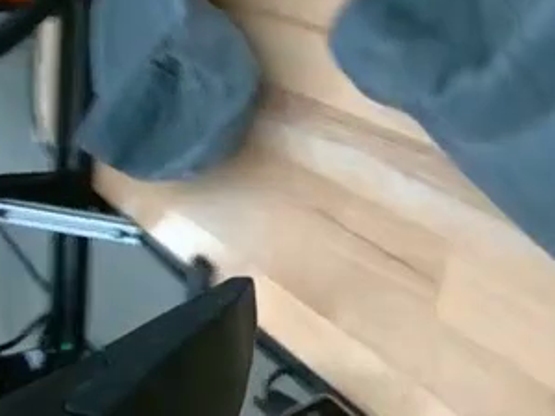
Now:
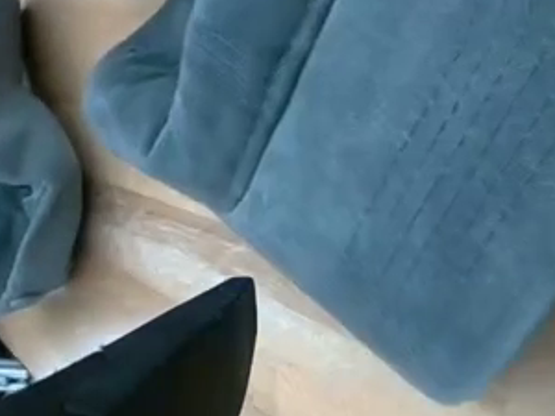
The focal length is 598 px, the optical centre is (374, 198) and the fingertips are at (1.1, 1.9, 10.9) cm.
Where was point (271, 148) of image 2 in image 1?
[544, 123]
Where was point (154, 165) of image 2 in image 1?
[443, 108]
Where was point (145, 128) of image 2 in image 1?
[431, 78]
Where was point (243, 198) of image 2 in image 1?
[501, 141]
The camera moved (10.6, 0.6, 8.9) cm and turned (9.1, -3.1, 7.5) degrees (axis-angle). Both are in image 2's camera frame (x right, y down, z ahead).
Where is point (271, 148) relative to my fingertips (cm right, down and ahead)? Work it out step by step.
Match in image 1: (544, 123)
Lens distortion: small
With the camera's turn undone = (544, 123) rotated by (-9.1, 3.1, -7.5) degrees = (572, 194)
Disparity in x = 572 - 271 = 301 px
Pixels from centre = 572 - 374 = 198 px
Depth = (focal length * move right - pixels from centre * move ahead) / disparity = (598 * 10.6 - 198 * 8.9) / 301 = (6338.8 - 1762.2) / 301 = 4576.6 / 301 = 15.2 cm
Right of the camera = (x - centre x) * depth / focal length = (271 - 374) * 15.2 / 598 = -2.6 cm
Down from the camera = (y - centre y) * depth / focal length = (148 - 198) * 15.2 / 598 = -1.3 cm
From the fingertips = (right, down, depth) - fingertips = (-2.6, -1.3, 15.2) - (1.1, 1.9, 10.9) = (-3.7, -3.2, 4.3) cm
Between the fingers? no
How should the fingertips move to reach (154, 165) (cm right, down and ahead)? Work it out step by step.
Match in image 1: (443, 108)
Lens distortion: small
With the camera's turn undone = (443, 108) rotated by (-9.1, 3.1, -7.5) degrees = (469, 193)
Disparity in x = 469 - 154 = 315 px
Pixels from centre = 469 - 374 = 95 px
Depth = (focal length * move right - pixels from centre * move ahead) / disparity = (598 * 10.6 - 95 * 8.9) / 315 = (6338.8 - 845.5) / 315 = 5493.3 / 315 = 17.4 cm
Right of the camera = (x - centre x) * depth / focal length = (154 - 374) * 17.4 / 598 = -6.4 cm
Down from the camera = (y - centre y) * depth / focal length = (165 - 198) * 17.4 / 598 = -1.0 cm
From the fingertips = (right, down, depth) - fingertips = (-6.4, -1.0, 17.4) - (1.1, 1.9, 10.9) = (-7.5, -2.9, 6.5) cm
Between the fingers? no
